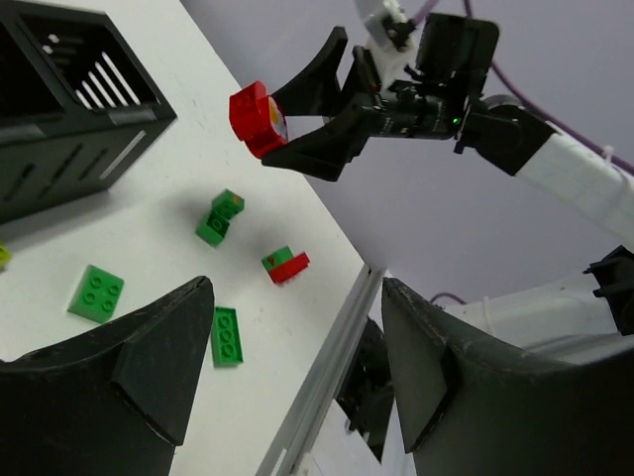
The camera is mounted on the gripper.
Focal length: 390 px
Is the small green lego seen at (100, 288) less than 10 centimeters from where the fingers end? no
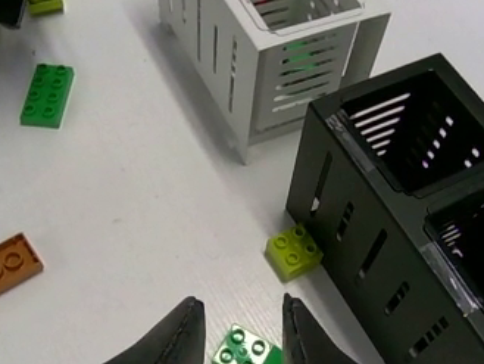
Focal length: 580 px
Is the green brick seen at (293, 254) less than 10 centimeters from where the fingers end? no
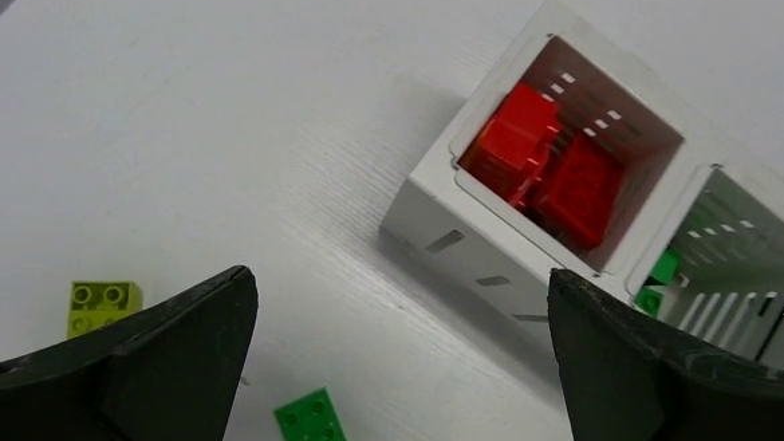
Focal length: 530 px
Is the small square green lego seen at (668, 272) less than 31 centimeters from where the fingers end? yes
